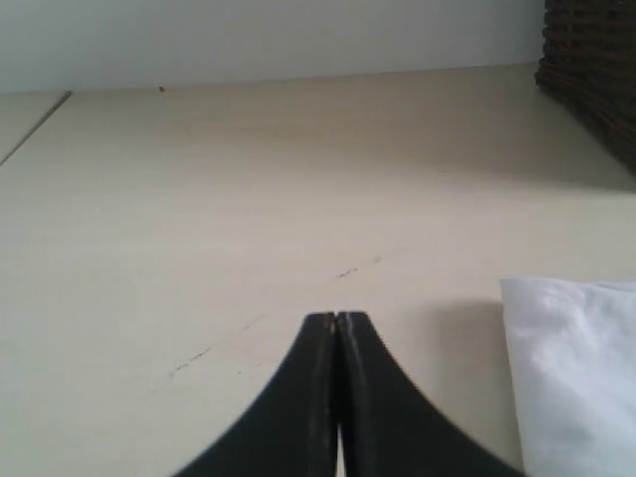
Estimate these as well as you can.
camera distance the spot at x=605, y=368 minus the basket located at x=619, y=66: -15 centimetres
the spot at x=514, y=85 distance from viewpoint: 59 centimetres
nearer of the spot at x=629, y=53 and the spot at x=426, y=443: The spot at x=426, y=443
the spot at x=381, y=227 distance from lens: 42 centimetres
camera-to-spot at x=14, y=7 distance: 63 centimetres
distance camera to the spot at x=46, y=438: 31 centimetres
